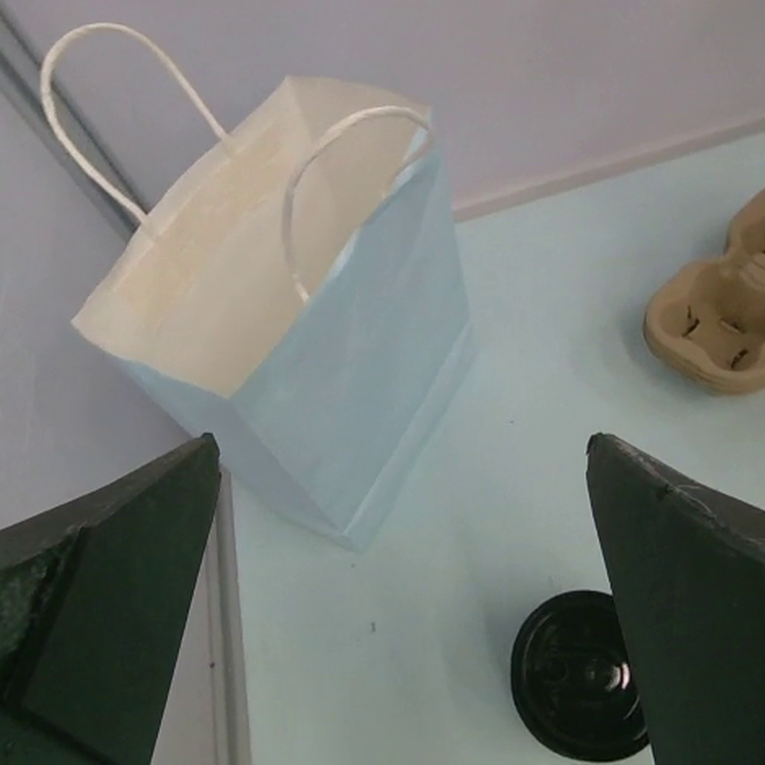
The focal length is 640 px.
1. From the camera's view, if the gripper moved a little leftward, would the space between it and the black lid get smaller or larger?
larger
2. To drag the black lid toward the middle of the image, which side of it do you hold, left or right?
left
